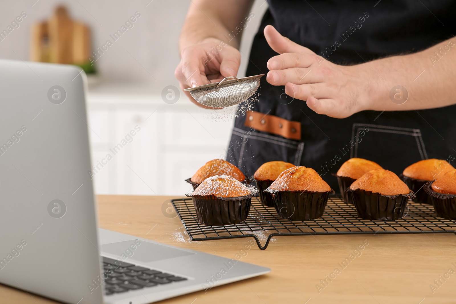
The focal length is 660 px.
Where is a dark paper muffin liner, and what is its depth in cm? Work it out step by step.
Pixel: (222, 208)
Edges: (195, 210), (249, 206)
Span in pixels = sqrt((249 - 195)^2 + (210 - 206)^2) = 54 px
Real span: about 6.3 cm
Depth = focal length * real span / span in pixels = 660 * 6.3 / 54 = 77.0 cm
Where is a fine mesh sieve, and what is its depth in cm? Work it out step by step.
Pixel: (225, 91)
Edges: (192, 96), (258, 85)
Span in pixels = sqrt((258 - 192)^2 + (96 - 85)^2) = 67 px
Real span: about 8.4 cm
Depth = focal length * real span / span in pixels = 660 * 8.4 / 67 = 82.7 cm
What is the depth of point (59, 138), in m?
0.538
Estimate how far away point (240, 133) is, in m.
1.057
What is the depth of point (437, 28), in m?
0.971
